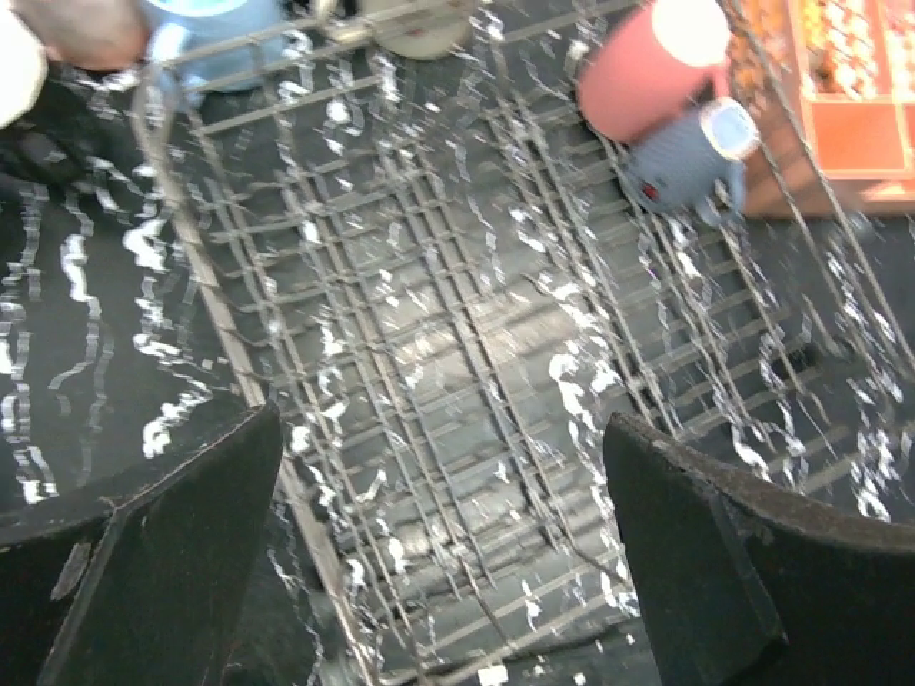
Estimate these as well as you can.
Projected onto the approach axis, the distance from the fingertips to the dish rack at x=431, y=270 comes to 0.260 m.
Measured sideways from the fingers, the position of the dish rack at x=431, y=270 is 0.013 m to the left.
